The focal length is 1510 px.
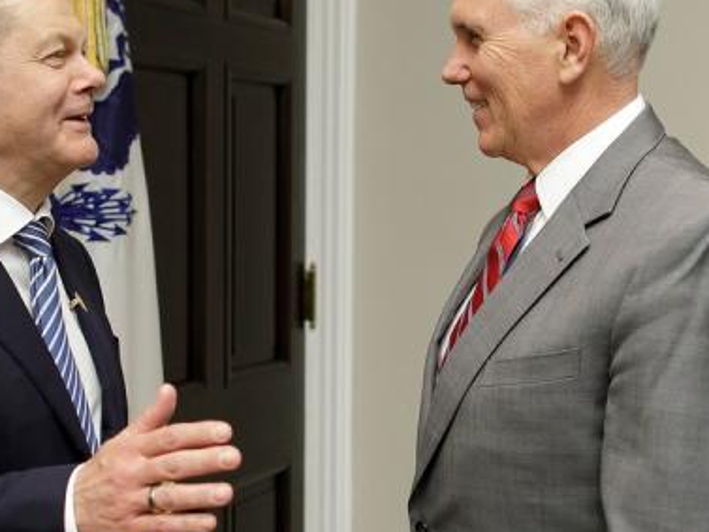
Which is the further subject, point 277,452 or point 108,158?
point 277,452

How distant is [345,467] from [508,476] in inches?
92.9

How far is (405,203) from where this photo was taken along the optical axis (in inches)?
147

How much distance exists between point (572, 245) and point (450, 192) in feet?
7.27

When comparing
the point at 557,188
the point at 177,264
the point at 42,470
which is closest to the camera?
the point at 42,470

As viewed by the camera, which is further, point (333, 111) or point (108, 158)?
point (333, 111)

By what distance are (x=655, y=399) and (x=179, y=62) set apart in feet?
6.42

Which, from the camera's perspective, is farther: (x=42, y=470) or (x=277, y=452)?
(x=277, y=452)

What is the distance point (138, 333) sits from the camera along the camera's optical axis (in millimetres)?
2630

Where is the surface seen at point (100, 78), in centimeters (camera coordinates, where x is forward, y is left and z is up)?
(158, 27, 20)

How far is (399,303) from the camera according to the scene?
3.75m

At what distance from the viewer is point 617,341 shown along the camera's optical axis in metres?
1.40

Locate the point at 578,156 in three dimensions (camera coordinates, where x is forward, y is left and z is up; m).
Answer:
(1.55, -0.23, 0.11)

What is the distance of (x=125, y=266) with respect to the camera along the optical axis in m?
2.56

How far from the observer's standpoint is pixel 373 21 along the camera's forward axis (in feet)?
12.2

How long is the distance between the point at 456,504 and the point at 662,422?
267mm

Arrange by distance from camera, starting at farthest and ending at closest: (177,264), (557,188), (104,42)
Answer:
(177,264)
(104,42)
(557,188)

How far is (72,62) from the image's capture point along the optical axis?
5.14ft

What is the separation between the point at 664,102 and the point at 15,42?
2.20 metres

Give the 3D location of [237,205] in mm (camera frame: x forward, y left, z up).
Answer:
(3392, 262, 135)

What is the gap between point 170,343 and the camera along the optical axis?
10.4ft

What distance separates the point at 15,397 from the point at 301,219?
7.37 ft

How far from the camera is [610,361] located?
1.42 meters
